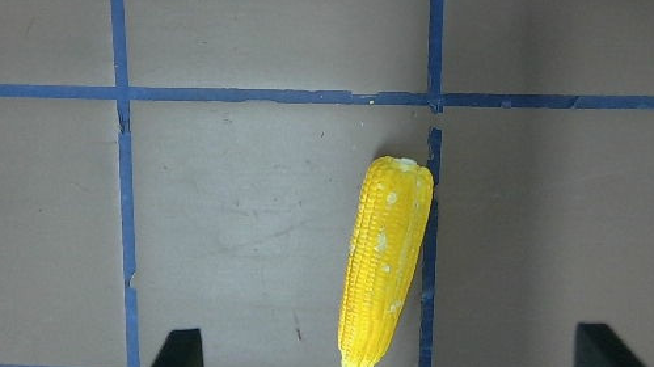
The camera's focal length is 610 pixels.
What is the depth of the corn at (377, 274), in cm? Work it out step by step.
Real size ~ 4.7 cm
Endpoints: (348, 268), (411, 281)
Apparent size = sqrt((411 - 348)**2 + (281 - 268)**2) = 64 px
Distance from the camera = focal length * real size / apparent size = 610 * 4.7 / 64 = 44.8 cm
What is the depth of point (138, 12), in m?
0.462
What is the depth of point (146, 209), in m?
0.489
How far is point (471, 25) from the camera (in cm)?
44.9
